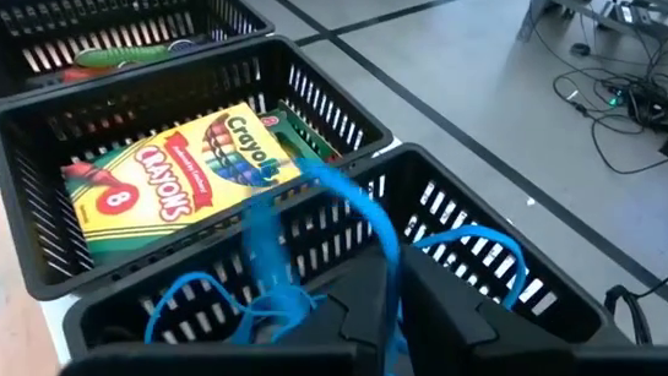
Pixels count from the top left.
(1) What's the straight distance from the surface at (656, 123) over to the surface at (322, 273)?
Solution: around 8.5 feet
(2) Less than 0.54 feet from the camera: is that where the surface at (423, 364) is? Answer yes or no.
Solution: yes
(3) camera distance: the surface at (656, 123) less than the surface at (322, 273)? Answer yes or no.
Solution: no
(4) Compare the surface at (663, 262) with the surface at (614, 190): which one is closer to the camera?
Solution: the surface at (663, 262)
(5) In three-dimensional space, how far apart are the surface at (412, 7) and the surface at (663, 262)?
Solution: around 7.0 feet
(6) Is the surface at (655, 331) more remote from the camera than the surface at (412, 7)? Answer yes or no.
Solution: no
